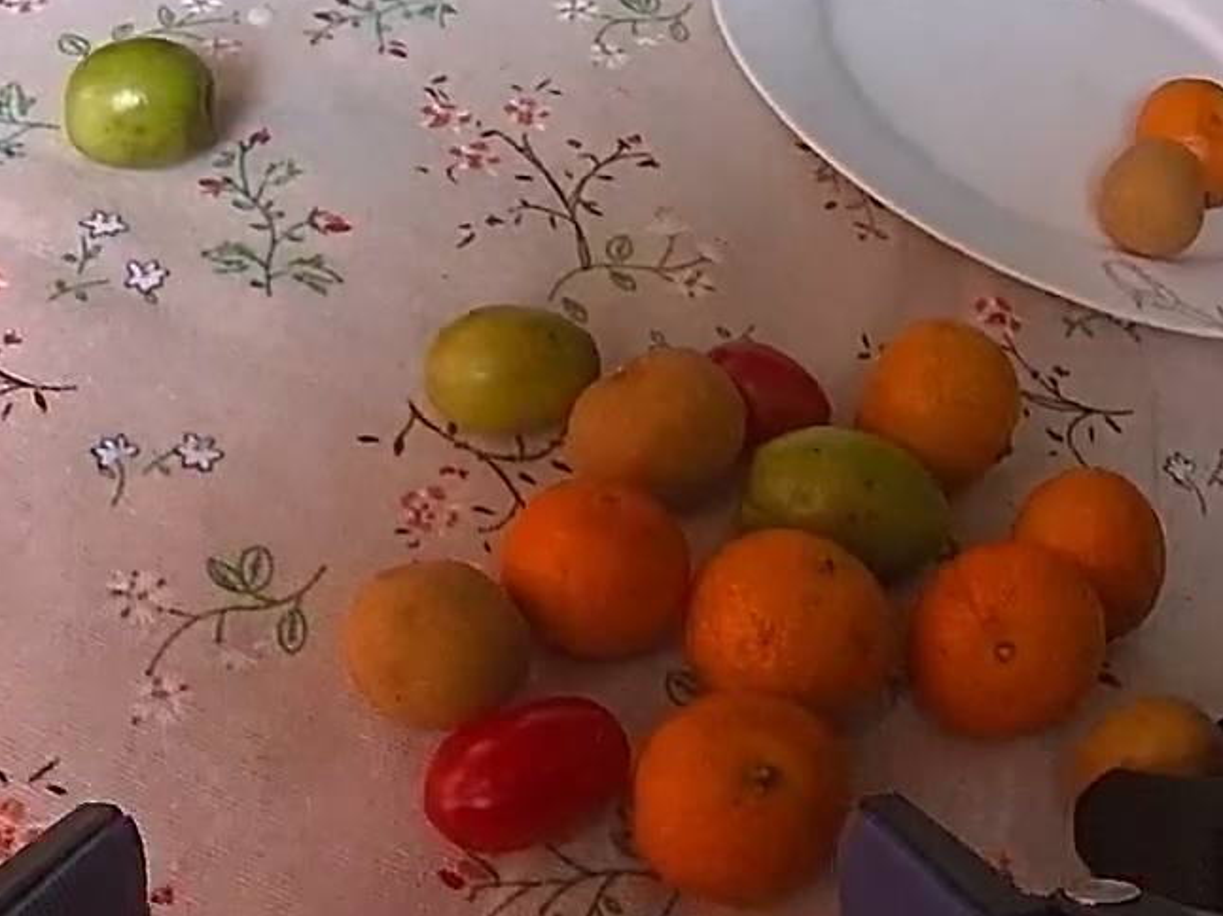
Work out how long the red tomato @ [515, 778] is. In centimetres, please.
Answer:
3.1 centimetres end to end.
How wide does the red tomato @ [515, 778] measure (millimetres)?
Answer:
It measures about 20 millimetres.
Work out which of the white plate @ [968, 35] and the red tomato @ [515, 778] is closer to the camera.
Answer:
It looks like the red tomato is nearer.
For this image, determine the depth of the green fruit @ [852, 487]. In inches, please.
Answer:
Maybe 9.1 inches.
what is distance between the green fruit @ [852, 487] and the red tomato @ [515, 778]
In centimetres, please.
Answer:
Straight line: 7.7 centimetres.
